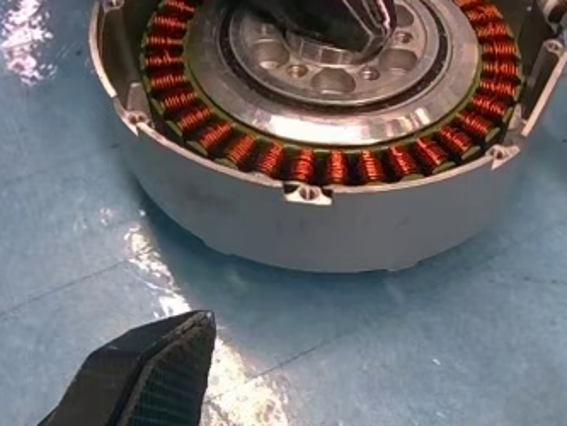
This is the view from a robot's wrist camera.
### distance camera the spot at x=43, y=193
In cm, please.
15.9 cm

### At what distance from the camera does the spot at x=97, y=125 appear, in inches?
6.7 in

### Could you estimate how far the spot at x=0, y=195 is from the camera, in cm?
15.9 cm

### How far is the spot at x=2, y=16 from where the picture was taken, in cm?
19.6 cm

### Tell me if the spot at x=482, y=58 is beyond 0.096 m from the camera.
yep

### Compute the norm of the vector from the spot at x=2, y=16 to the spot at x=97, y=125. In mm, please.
53 mm

